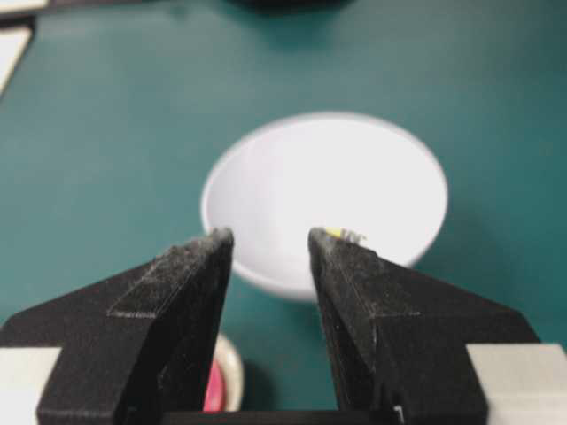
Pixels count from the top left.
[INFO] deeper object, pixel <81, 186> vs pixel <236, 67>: Pixel <236, 67>.
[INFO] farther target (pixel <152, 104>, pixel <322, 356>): Pixel <152, 104>.
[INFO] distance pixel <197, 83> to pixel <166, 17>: 14.6 centimetres.
